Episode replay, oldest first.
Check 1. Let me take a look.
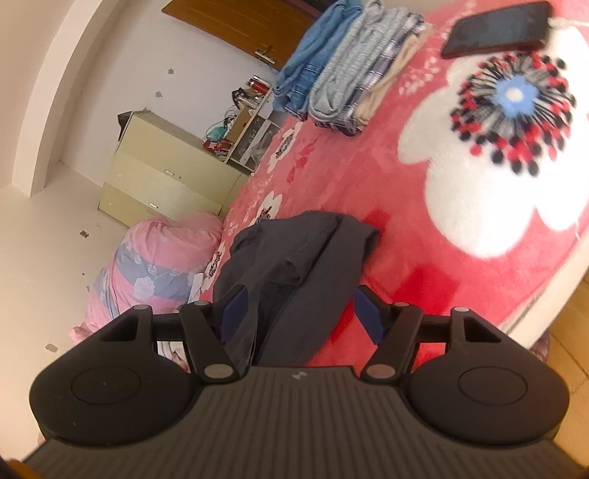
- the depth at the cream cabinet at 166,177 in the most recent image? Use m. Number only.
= 2.27
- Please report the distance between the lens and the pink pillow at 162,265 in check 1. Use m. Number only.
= 1.10
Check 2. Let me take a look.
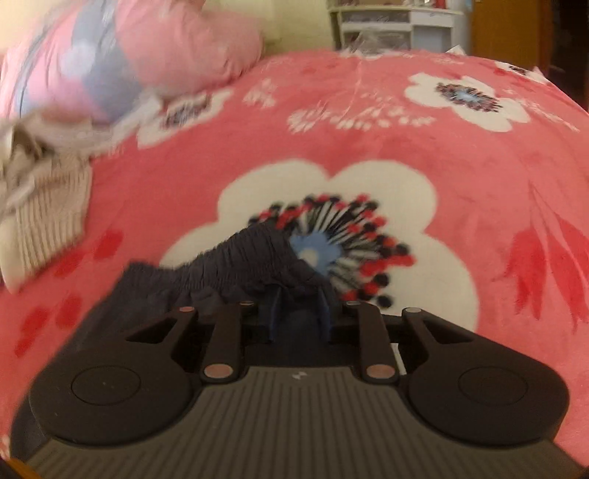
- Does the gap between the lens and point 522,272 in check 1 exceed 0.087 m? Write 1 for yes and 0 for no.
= 1
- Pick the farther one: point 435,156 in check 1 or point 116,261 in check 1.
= point 116,261 in check 1
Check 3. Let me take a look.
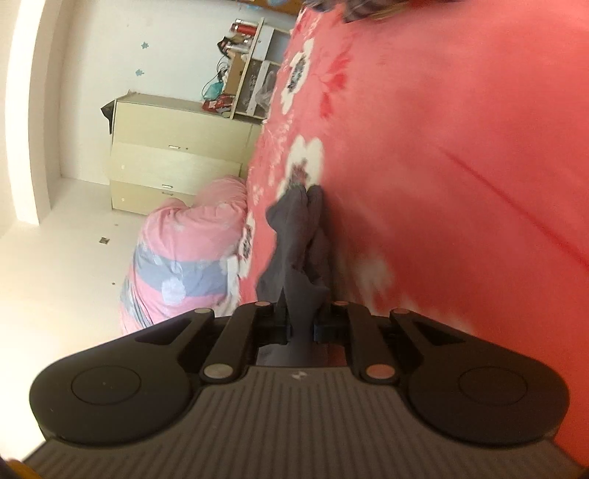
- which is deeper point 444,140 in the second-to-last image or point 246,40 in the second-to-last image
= point 246,40 in the second-to-last image
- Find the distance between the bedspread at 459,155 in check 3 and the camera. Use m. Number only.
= 0.14
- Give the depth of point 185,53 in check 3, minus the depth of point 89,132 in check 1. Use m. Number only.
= -0.33
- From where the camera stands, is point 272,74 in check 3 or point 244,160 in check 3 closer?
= point 272,74 in check 3
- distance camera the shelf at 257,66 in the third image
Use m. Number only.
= 1.87
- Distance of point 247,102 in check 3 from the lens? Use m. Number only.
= 2.04
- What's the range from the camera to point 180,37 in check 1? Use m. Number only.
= 2.08
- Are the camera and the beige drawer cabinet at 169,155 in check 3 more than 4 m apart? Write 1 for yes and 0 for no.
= 0
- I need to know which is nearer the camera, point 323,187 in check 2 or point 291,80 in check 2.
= point 323,187 in check 2
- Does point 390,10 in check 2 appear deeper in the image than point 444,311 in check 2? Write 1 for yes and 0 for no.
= 1
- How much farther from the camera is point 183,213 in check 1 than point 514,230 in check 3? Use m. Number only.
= 2.30
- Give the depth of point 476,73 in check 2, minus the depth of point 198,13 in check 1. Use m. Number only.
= -1.29
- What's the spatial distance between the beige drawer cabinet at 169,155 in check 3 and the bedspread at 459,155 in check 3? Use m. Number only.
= 2.37
